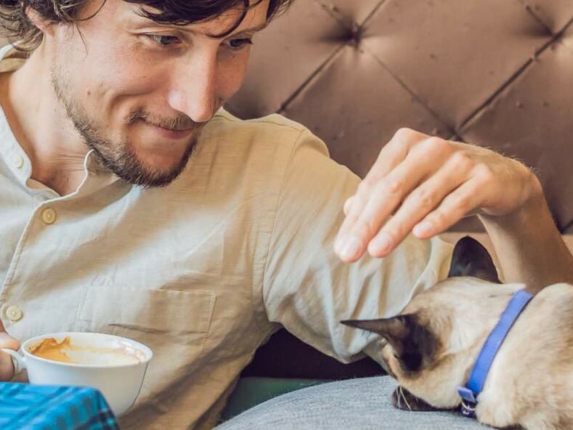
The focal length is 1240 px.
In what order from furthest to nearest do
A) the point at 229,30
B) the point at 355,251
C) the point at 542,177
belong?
the point at 542,177, the point at 229,30, the point at 355,251

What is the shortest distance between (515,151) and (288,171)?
0.66 meters

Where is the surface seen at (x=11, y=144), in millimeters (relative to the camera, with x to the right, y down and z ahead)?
(-347, -88, 1552)

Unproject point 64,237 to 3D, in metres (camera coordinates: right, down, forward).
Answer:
(-0.27, 0.03, 1.51)

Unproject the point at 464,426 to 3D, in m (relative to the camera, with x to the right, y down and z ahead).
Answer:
(0.18, 0.21, 1.26)

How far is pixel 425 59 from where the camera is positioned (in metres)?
2.10

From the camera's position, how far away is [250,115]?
2145 mm

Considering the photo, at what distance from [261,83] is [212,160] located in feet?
1.91

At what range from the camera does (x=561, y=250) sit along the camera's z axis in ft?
5.06

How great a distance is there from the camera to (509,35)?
2084 millimetres

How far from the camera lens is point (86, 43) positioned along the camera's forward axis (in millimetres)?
1492

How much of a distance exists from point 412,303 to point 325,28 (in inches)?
30.8

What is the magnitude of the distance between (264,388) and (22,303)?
36 centimetres

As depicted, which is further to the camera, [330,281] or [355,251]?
[330,281]

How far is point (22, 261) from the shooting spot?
1499mm

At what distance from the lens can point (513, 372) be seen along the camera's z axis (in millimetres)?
1282

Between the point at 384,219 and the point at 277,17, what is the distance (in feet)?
2.70

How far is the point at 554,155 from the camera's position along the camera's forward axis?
6.91 feet

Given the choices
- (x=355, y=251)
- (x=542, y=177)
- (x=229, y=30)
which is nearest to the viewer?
(x=355, y=251)

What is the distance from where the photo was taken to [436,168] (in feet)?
4.25

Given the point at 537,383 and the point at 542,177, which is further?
the point at 542,177

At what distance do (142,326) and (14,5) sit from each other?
52 cm

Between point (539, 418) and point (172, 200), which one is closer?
point (539, 418)
